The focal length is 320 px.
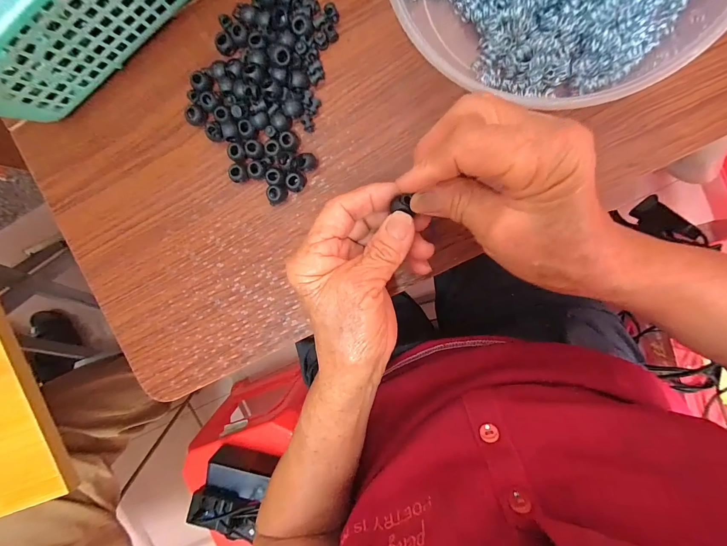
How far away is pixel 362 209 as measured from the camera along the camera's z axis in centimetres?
19.5

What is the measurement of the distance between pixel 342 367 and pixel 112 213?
26.1cm

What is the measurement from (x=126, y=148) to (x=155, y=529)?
3.867ft

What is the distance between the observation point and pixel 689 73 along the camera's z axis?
0.226 meters

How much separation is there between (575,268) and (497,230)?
41 mm

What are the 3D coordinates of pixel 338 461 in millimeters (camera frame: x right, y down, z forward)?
(-19, 138, 236)

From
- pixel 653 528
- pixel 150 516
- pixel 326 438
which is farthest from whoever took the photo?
pixel 150 516

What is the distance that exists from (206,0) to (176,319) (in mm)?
269

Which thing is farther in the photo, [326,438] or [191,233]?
[191,233]

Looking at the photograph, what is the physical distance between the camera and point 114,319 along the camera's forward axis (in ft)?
0.970

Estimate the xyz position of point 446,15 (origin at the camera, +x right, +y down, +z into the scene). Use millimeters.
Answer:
(62, -192, 241)

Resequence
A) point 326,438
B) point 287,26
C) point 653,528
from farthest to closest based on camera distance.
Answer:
point 287,26
point 326,438
point 653,528

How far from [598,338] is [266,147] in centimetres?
36.1

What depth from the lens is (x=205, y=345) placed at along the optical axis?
0.288 metres

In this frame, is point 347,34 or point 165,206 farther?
point 165,206

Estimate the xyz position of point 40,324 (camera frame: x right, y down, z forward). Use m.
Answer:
(-0.859, 0.138, 0.860)

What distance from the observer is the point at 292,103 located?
0.250 m

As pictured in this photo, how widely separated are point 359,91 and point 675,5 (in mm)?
218

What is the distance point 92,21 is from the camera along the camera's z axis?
0.226 m

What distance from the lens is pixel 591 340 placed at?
0.320 meters

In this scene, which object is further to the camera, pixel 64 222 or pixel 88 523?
pixel 88 523

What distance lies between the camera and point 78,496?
45.9 centimetres

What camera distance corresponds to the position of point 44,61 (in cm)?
22.9
